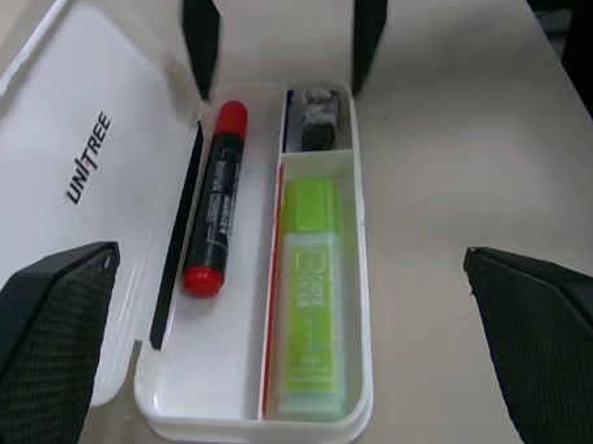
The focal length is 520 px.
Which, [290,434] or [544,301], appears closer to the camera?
[544,301]

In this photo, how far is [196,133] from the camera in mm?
276

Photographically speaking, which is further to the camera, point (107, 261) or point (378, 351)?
point (378, 351)

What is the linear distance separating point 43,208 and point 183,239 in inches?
2.90

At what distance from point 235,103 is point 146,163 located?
2.73 inches

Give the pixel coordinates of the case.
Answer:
(11, 220)

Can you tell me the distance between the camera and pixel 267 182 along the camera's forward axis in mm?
253

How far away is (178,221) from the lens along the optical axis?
0.239m

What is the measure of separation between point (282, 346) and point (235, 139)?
0.117 meters

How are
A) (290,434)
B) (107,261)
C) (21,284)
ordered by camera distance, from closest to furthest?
(21,284)
(107,261)
(290,434)

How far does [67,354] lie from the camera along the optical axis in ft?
0.241

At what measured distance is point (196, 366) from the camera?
19.5 cm

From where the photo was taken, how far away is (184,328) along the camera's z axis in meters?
0.206

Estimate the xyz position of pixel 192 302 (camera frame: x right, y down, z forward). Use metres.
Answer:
(-0.044, 0.034, 0.214)

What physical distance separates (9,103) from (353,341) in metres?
0.146

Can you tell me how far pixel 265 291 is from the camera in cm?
21.5

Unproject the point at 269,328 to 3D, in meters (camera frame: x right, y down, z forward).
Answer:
(-0.011, 0.042, 0.204)

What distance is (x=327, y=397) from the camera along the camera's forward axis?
17.6 centimetres
